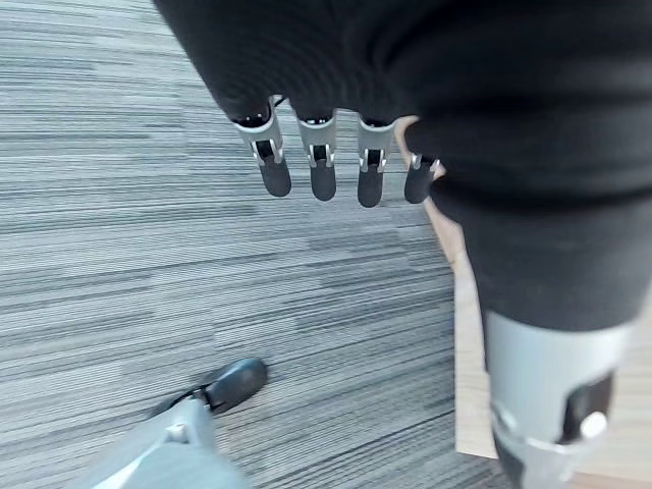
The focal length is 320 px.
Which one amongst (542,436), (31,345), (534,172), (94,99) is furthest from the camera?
(94,99)

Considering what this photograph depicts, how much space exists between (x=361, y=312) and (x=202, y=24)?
604mm

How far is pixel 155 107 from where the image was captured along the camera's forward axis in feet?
2.163

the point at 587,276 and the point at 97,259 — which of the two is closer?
the point at 587,276

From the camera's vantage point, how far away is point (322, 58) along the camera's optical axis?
6.7 cm

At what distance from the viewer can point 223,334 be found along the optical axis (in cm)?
56.0

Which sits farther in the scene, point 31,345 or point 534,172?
point 31,345

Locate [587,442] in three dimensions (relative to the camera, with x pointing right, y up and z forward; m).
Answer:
(0.059, -0.042, 0.074)

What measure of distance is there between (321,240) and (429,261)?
26.3 centimetres

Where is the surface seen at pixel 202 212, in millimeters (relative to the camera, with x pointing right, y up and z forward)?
(-252, 97, 615)

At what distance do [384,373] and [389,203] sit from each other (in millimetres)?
390

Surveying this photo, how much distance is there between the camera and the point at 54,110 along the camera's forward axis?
59.8 centimetres

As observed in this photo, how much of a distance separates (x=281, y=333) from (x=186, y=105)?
0.524 m

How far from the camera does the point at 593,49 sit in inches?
1.60

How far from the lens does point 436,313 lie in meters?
0.699

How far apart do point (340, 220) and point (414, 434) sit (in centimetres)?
45.2

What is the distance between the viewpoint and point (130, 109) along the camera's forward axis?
2.102 feet

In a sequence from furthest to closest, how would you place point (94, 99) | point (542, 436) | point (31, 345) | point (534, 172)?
point (94, 99) > point (31, 345) > point (542, 436) > point (534, 172)

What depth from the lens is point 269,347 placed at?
573mm

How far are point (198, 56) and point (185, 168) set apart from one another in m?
0.634

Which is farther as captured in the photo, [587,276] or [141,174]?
[141,174]

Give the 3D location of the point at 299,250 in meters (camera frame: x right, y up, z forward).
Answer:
(-0.070, 0.026, 0.650)

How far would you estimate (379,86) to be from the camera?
0.071m
